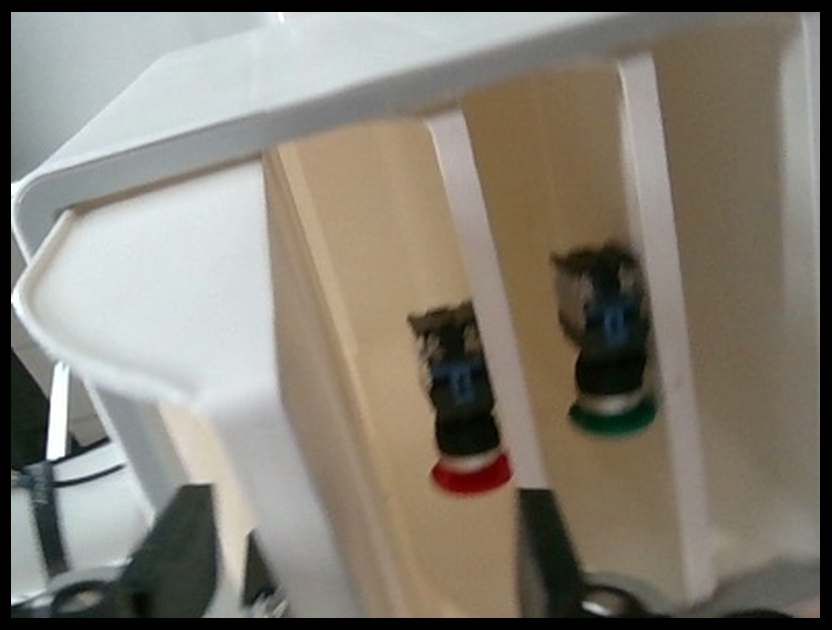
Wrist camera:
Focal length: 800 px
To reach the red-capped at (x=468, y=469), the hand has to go right.
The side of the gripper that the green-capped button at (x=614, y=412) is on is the right.
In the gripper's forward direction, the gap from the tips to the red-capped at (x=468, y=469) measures eighteen centimetres.
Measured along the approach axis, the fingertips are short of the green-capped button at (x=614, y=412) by eighteen centimetres.
